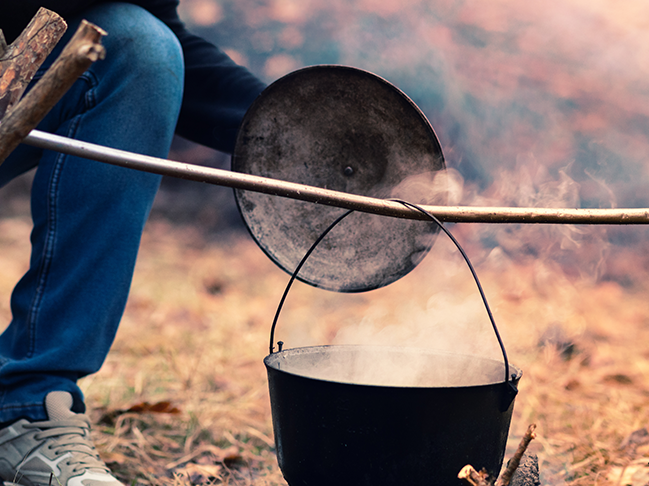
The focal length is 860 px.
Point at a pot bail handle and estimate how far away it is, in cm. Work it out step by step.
Pixel: (459, 249)
Edge pixels: (298, 261), (493, 313)
Size in the image = √((493 − 298)² + (313 − 261)²) = 202 px
True size ≈ 20.3 cm
Distance from the camera = focal length × true size / size in the image = 860 × 20.3 / 202 = 86.4 cm
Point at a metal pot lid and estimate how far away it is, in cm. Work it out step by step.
Pixel: (338, 159)
Edge pixels: (309, 67), (369, 288)
Size in the image = √((369 − 309)² + (288 − 67)²) = 229 px
True size ≈ 28.6 cm
Distance from the camera = focal length × true size / size in the image = 860 × 28.6 / 229 = 107.4 cm
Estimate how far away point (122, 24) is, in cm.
107.7
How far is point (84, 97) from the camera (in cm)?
109.0
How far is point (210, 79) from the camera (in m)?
1.185
